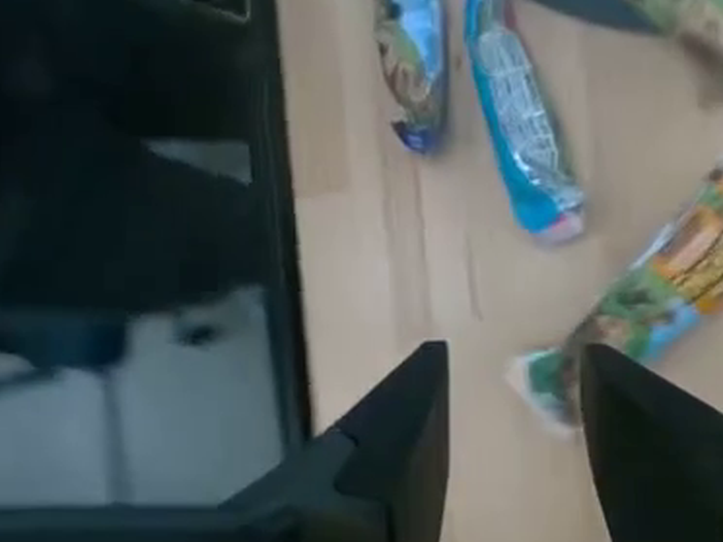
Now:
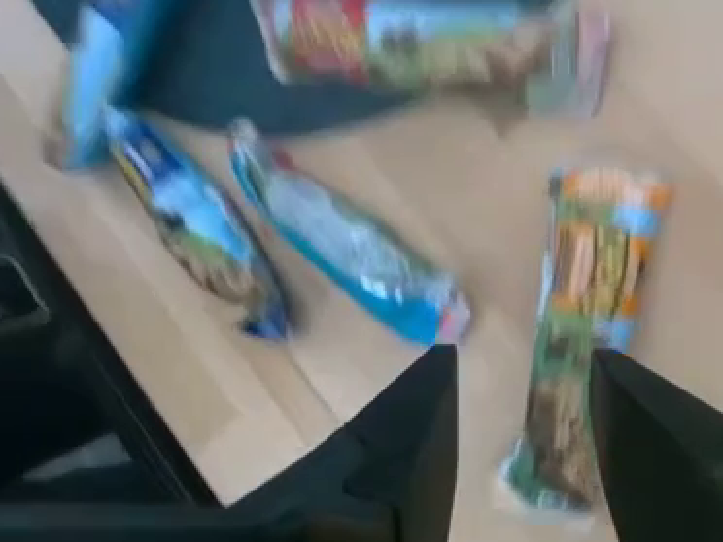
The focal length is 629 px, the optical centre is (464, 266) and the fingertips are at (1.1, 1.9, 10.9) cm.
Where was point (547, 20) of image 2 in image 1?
out of view
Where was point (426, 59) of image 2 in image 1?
[685, 6]
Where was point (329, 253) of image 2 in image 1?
[500, 113]
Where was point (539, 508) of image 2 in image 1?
[538, 401]
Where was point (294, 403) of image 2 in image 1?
[397, 209]
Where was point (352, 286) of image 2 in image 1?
[503, 151]
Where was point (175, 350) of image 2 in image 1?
[332, 110]
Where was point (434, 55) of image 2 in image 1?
[693, 6]
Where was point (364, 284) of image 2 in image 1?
[514, 156]
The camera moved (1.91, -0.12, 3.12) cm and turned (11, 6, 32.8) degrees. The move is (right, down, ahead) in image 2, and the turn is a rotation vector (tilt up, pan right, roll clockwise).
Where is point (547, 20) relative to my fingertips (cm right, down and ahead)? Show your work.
Same point in image 1: out of view, so can't triangulate
Depth by eye: about 22.3 cm
Right of the camera = (x - centre x) * depth / focal length = (547 - 464) * 22.3 / 629 = 2.9 cm
Down from the camera = (y - centre y) * depth / focal length = (20 - 266) * 22.3 / 629 = -8.7 cm
From the fingertips = (right, down, depth) - fingertips = (2.9, -8.7, 22.3) - (1.1, 1.9, 10.9) = (1.8, -10.6, 11.4) cm
Would closing now pinch that exact spot? no
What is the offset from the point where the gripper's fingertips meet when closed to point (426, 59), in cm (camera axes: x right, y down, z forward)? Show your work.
Same point in image 1: (685, 6)
Lens distortion: small
Without the rotation = (685, 6) rotated by (-11, -6, -32.8) degrees = (477, 84)
Shift in x = 477 - 426 = 51 px
Pixels from centre = 477 - 464 = 13 px
Depth = (focal length * move right - pixels from centre * move ahead) / shift = (629 * 1.91 - 13 * 3.12) / 51 = (1201.39 - 40.56) / 51 = 1160.83 / 51 = 22.8 cm
Right of the camera = (x - centre x) * depth / focal length = (426 - 464) * 22.8 / 629 = -1.4 cm
Down from the camera = (y - centre y) * depth / focal length = (59 - 266) * 22.8 / 629 = -7.5 cm
From the fingertips = (right, down, depth) - fingertips = (-1.4, -7.5, 22.8) - (1.1, 1.9, 10.9) = (-2.5, -9.4, 11.9) cm
Would closing now pinch that exact spot? no
